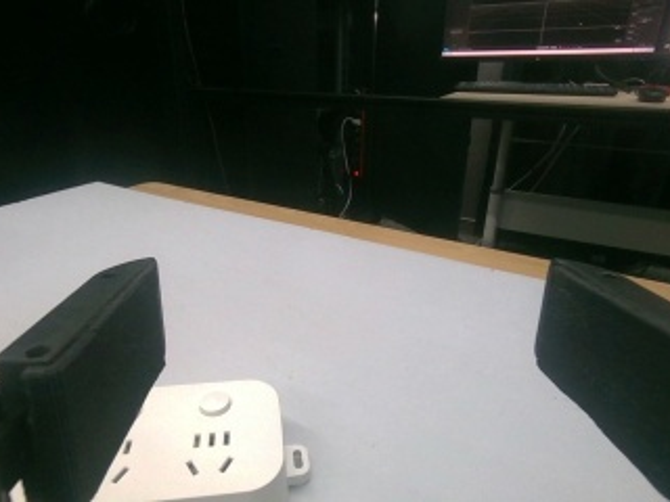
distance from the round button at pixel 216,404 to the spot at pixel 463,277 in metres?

~0.3 m.

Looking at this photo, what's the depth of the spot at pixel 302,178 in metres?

~1.9 m.

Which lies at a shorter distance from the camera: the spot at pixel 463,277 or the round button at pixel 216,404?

The round button at pixel 216,404.

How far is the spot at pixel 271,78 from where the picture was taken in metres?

~1.7 m.

